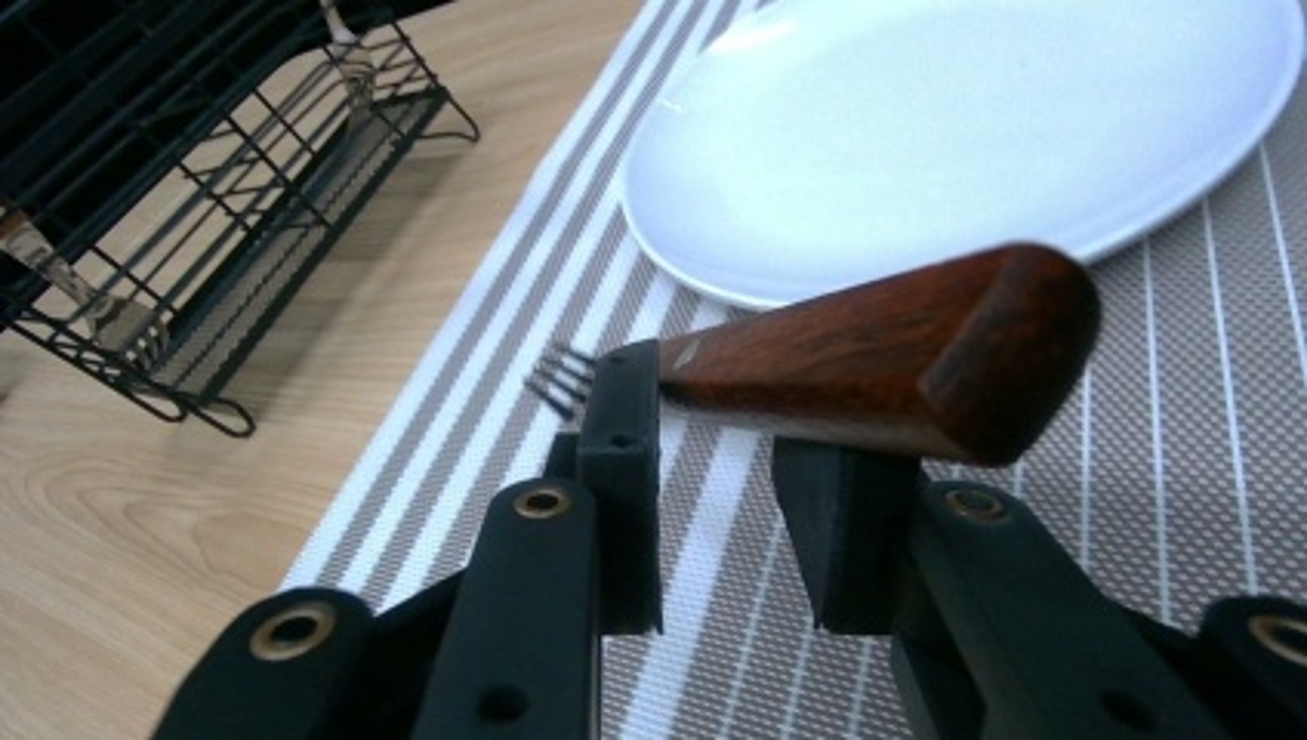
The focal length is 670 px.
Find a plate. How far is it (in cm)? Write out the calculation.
Pixel: (984, 124)
Opposite edges: (627, 154), (1243, 154)
Apparent span = 1243 − 627 = 616 px
Physical span ≈ 18.7 cm
Depth = focal length × physical span / apparent span = 670 × 18.7 / 616 = 20.3 cm
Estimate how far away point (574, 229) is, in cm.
28.2
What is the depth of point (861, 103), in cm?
25.0
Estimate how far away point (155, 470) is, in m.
0.305
